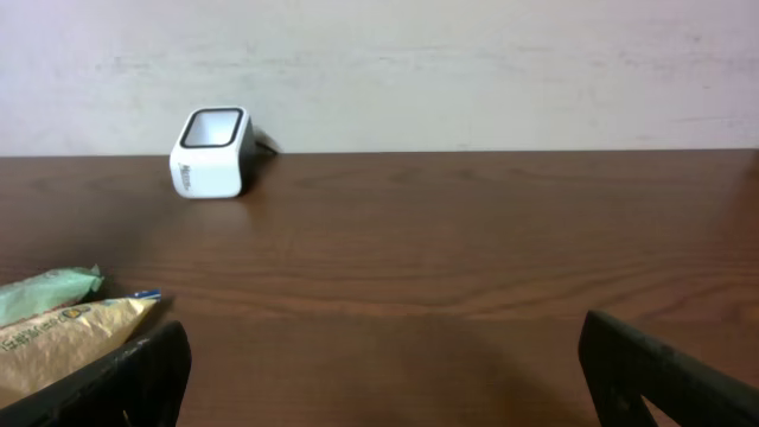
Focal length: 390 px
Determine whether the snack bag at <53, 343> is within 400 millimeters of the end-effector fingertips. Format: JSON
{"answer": true}
